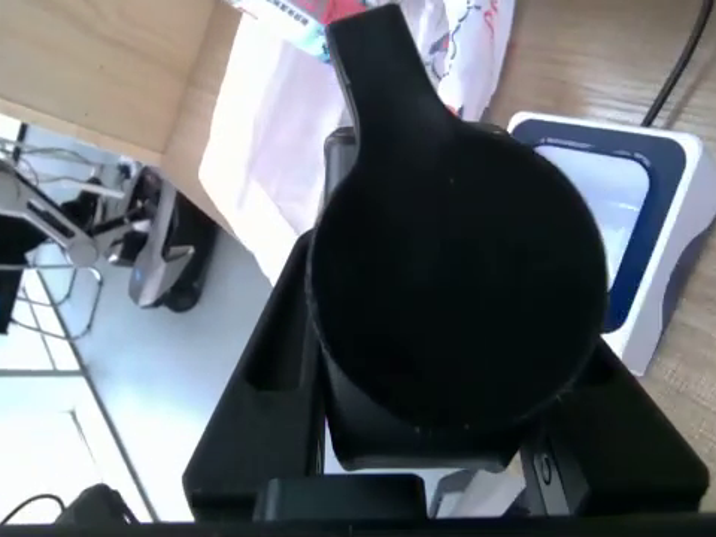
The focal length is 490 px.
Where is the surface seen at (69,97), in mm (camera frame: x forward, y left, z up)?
(623, 369, 219)

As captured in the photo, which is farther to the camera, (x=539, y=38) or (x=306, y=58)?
(x=306, y=58)

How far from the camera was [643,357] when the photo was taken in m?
0.24

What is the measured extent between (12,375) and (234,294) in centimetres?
153.9

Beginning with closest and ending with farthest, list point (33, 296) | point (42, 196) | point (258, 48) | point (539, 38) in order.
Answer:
point (539, 38), point (258, 48), point (42, 196), point (33, 296)

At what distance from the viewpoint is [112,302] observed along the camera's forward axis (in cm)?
255.8

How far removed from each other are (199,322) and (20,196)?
2.417 ft

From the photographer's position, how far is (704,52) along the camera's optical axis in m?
0.26

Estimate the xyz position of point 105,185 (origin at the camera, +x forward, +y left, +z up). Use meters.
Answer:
(2.558, 1.324, 0.436)

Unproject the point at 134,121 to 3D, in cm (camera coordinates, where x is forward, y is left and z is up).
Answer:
(67.8, 31.0, 20.5)

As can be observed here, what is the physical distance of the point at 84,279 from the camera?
2901 millimetres

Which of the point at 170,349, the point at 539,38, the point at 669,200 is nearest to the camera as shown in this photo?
the point at 669,200

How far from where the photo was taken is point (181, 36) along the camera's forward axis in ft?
2.18

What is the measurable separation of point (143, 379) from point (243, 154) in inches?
79.08

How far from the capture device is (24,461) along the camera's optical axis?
228.2cm

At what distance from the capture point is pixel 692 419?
23.4 cm

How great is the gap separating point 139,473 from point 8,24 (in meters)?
1.94

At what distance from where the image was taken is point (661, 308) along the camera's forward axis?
0.23 m

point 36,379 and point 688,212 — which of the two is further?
point 36,379

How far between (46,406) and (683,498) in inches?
122.60

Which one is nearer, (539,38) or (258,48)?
(539,38)

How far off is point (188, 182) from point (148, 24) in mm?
210

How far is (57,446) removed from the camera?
94.31 inches
